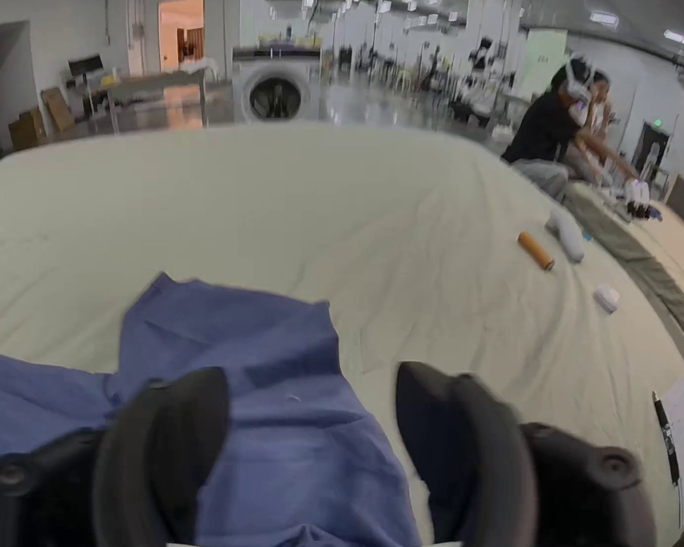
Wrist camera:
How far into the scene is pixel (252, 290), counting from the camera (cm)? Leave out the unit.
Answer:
24.8
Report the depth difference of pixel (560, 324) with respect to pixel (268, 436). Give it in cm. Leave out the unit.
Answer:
11.0
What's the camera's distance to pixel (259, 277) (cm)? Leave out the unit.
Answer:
28.6
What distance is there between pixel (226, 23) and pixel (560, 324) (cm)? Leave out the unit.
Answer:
702.7
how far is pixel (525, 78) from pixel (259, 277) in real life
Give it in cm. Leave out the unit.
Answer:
583.2
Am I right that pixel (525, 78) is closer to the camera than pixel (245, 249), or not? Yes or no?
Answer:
no
